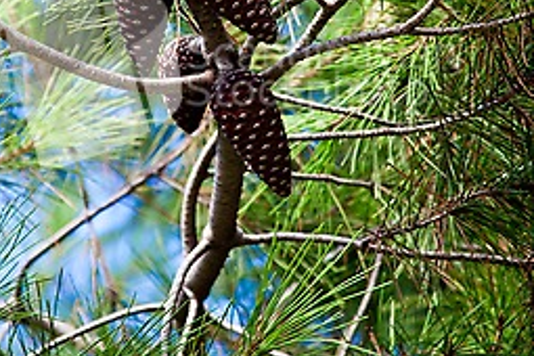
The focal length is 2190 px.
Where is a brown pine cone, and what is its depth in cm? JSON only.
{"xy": [254, 126], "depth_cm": 133.5}
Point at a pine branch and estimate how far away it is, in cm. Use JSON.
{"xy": [9, 30], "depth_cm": 133.4}
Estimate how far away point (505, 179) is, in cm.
153.4
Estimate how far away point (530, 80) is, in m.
1.479
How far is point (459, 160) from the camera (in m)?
1.592
